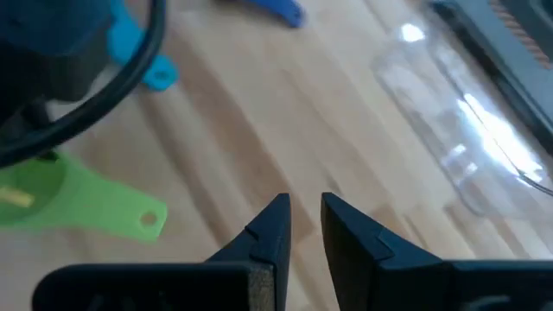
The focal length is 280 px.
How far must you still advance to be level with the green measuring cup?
2.7 inches
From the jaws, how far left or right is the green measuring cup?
Left 6.3 inches
